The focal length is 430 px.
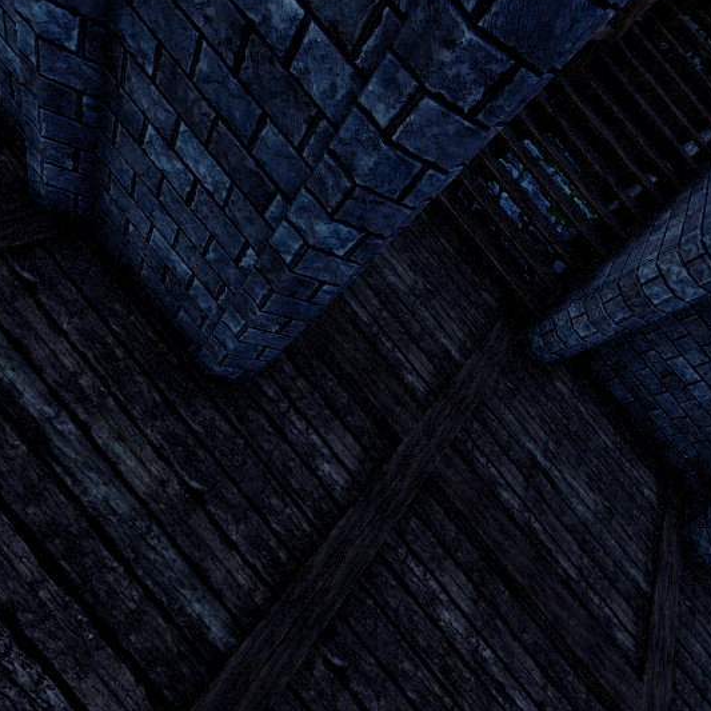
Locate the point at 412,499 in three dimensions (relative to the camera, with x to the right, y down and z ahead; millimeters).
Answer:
(448, 1115, 3411)

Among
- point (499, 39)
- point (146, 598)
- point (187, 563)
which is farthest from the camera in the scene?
point (187, 563)

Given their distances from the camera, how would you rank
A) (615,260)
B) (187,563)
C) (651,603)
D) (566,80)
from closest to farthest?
1. (187,563)
2. (651,603)
3. (615,260)
4. (566,80)

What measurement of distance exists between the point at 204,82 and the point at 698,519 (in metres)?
6.60

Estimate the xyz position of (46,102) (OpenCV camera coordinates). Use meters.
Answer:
(-1.54, -1.26, 2.05)

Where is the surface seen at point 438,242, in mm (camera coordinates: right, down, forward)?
(981, -1354, 4985)

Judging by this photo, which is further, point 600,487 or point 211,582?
point 600,487

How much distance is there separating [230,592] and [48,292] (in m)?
2.09

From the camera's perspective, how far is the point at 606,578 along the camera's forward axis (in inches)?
166

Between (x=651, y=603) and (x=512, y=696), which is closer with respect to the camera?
(x=512, y=696)

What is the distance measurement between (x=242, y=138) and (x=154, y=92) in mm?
550

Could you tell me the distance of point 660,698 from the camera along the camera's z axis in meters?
3.92

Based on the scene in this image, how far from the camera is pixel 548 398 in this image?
492cm

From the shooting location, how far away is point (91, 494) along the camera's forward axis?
2353 millimetres

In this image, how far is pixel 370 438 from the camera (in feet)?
11.2

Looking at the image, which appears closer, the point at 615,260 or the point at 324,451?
the point at 324,451

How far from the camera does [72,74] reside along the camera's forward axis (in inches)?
76.0

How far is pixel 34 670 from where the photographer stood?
2.01 m

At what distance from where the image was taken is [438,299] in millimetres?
4567

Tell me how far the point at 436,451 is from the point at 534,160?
393cm

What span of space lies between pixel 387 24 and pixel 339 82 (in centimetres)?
22

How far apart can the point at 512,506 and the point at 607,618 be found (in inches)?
52.4

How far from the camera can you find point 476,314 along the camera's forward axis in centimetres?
481
